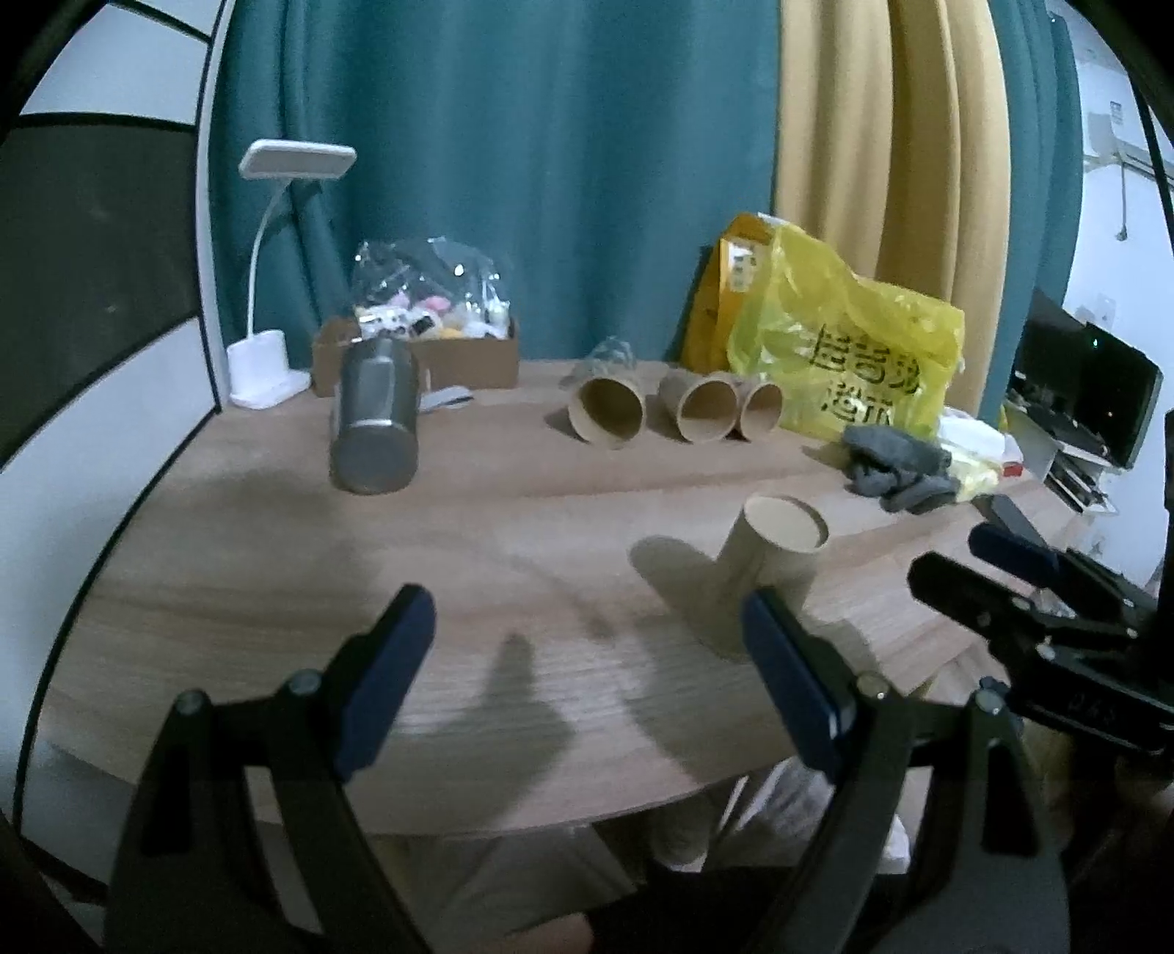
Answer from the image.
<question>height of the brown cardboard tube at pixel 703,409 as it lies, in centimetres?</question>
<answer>6.4 centimetres</answer>
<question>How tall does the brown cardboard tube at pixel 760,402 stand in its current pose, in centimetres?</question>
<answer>6.5 centimetres</answer>
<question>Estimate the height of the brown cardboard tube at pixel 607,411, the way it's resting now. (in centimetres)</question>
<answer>5.8 centimetres</answer>
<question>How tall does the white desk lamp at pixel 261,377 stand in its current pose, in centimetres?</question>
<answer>30.0 centimetres</answer>
